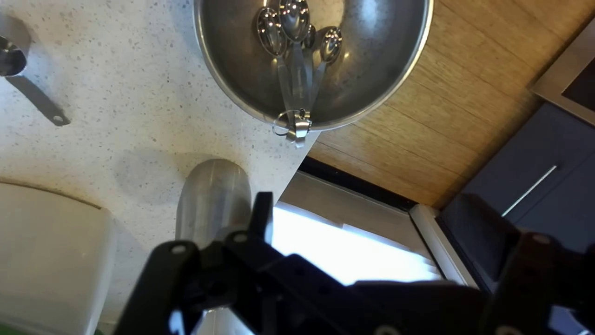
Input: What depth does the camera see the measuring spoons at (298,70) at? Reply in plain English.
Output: Along the camera's viewing axis, the measuring spoons at (298,70) is 31.9 cm out.
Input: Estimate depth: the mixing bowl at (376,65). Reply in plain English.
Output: The mixing bowl at (376,65) lies at roughly 34.0 cm from the camera.
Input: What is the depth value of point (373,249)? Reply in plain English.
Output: Point (373,249) lies at roughly 142.9 cm from the camera.
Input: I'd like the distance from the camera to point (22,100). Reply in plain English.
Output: From the viewpoint of this photo, point (22,100) is 35.8 cm away.
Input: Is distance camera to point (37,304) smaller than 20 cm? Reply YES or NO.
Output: NO.
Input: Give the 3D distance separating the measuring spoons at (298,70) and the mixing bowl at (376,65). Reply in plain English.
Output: A string stretched from the measuring spoons at (298,70) to the mixing bowl at (376,65) would measure 8.1 cm.
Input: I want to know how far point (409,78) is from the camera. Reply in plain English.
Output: Looking through the camera, point (409,78) is about 137.8 cm away.
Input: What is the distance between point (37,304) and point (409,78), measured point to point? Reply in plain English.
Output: The distance of point (37,304) from point (409,78) is about 135.6 cm.
